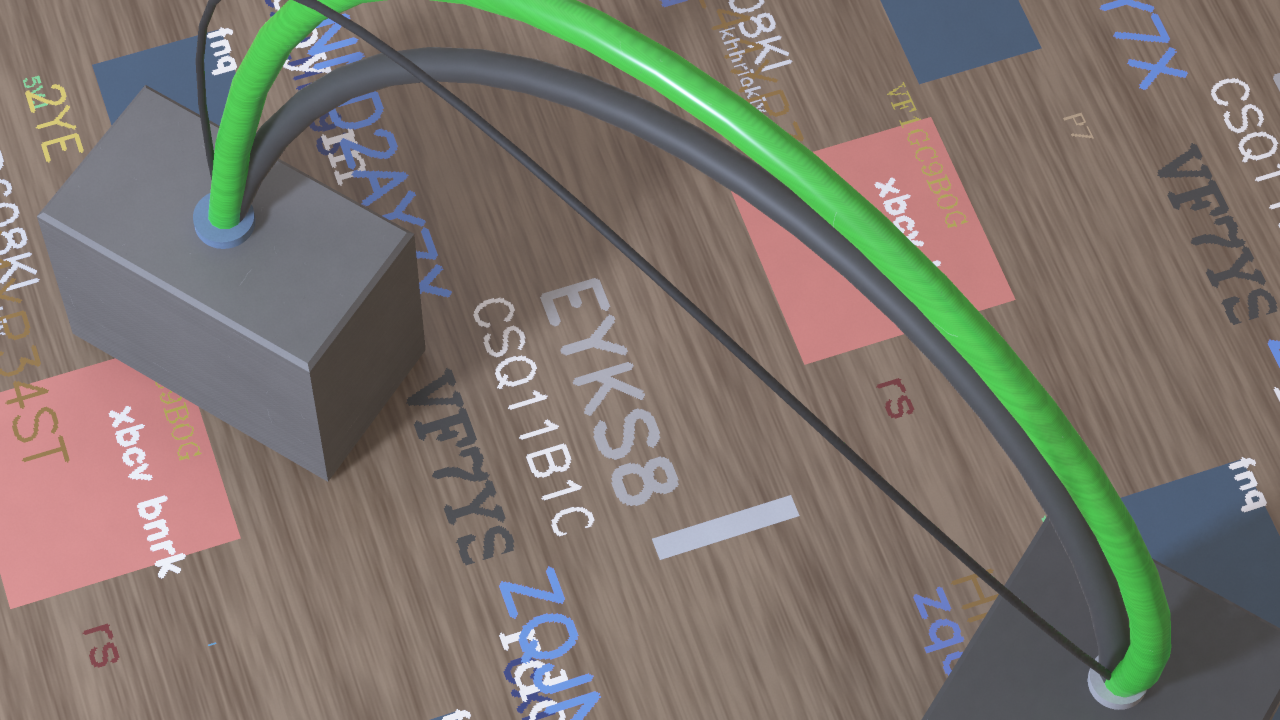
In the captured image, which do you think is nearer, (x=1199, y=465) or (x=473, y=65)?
(x=473, y=65)

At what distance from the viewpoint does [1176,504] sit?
1.263 m

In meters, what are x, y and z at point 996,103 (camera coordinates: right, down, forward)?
(0.153, -0.110, 1.350)

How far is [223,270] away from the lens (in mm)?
1193

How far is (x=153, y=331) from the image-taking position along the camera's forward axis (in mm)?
1234

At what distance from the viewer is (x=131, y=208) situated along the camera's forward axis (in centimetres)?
120.5

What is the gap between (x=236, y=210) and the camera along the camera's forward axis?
1.189 meters

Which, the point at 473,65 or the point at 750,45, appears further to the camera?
the point at 750,45

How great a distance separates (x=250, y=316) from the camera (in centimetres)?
118.4

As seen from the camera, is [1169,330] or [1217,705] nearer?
[1217,705]

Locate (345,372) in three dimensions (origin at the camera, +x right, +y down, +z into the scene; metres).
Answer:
(-0.113, 0.005, 1.212)

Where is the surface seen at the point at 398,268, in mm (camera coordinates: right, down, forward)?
(-93, -35, 1207)

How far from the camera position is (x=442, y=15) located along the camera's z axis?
1.367 m

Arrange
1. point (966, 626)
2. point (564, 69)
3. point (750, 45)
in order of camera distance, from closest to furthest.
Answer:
point (564, 69) < point (966, 626) < point (750, 45)

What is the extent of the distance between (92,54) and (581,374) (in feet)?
0.857

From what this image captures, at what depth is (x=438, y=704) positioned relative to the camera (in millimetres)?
1218

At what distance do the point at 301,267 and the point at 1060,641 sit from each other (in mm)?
339

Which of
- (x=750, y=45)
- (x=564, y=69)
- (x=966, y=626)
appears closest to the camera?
(x=564, y=69)

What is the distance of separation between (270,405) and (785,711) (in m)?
0.233

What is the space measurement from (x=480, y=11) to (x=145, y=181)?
0.215 metres

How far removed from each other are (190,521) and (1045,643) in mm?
359

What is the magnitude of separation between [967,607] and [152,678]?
1.048 ft

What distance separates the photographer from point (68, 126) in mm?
1338
